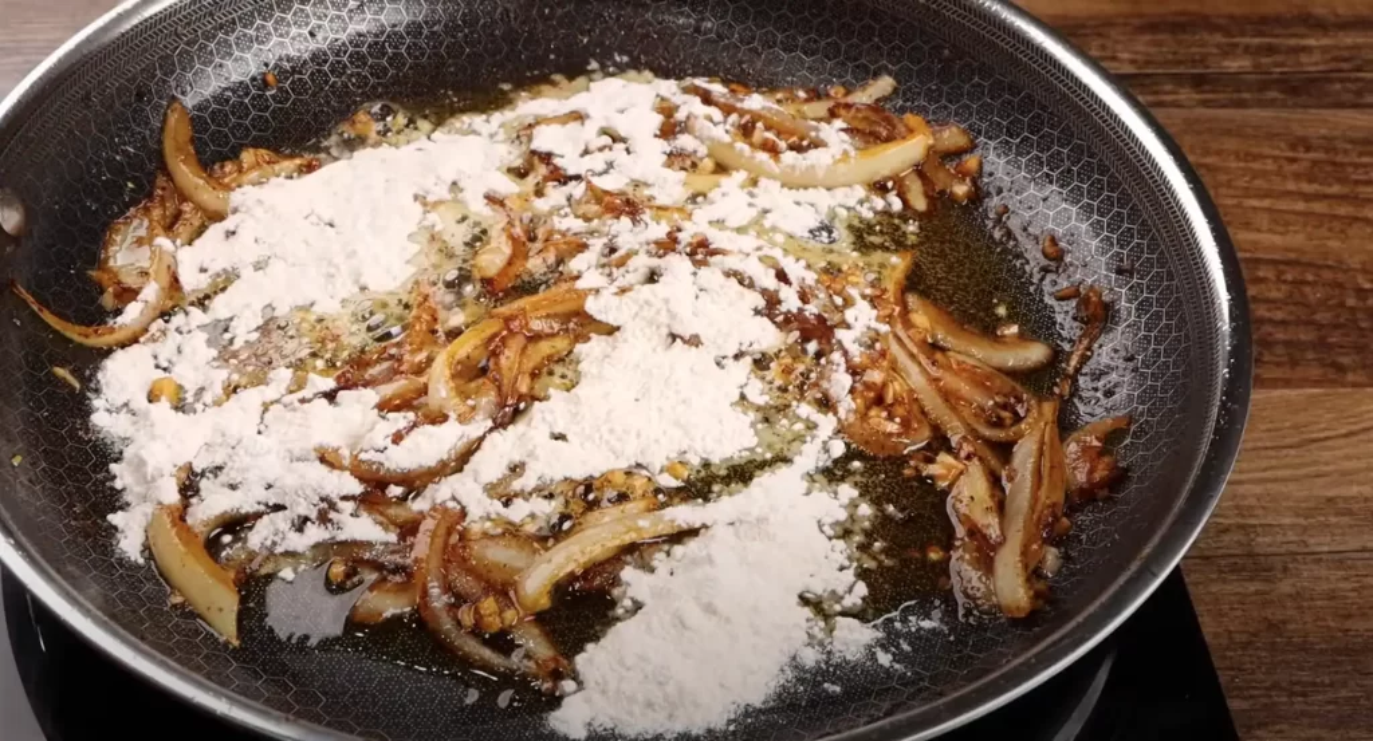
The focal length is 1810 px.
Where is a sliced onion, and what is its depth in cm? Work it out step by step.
Location: (826, 173)
Endpoints: (720, 162), (923, 157)
Span in the image = √((923 - 720)² + (162 - 157)²) = 203 px
Actual span ≈ 4.8 cm
Distance from the camera = focal length × actual span / span in the image = 1810 × 4.8 / 203 = 42.8 cm
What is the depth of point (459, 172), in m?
0.424
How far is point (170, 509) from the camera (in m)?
0.358
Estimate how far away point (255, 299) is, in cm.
39.6
